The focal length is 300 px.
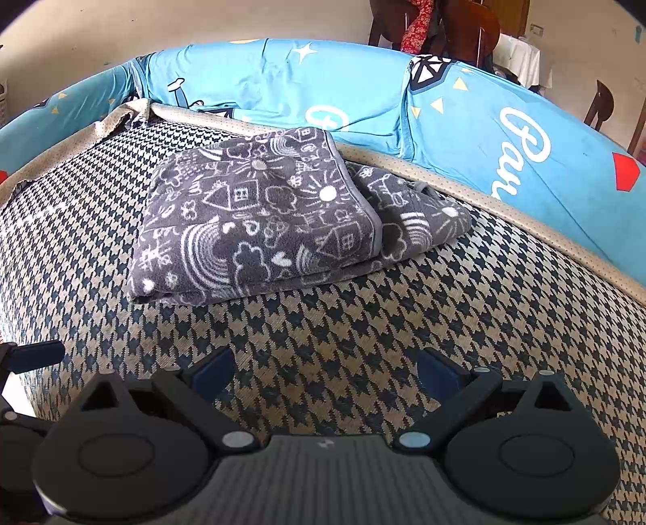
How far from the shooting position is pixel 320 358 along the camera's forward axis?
228mm

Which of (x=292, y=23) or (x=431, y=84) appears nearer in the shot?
(x=431, y=84)

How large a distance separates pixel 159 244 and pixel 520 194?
0.434 m

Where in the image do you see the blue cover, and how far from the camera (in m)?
[283, 80], 0.425 m

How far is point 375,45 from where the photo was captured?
133.9cm

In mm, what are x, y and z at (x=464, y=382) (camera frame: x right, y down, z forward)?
(46, 33, 87)

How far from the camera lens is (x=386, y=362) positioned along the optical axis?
228 mm

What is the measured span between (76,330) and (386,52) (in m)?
0.531

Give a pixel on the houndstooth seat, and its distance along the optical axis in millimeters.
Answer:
[362,323], 250 millimeters

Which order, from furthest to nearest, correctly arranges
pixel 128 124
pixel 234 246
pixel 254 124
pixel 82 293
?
pixel 128 124 > pixel 254 124 > pixel 82 293 > pixel 234 246

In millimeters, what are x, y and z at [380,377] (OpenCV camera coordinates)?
(42, 74, 219)

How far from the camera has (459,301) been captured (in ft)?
0.863

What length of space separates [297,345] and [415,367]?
0.314ft

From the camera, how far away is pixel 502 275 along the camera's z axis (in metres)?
0.281

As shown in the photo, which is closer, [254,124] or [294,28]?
[254,124]

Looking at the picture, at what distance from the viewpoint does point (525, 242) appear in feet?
1.044

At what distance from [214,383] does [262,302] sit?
0.514 ft

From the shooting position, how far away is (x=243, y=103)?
0.471 m

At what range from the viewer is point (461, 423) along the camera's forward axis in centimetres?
6.1
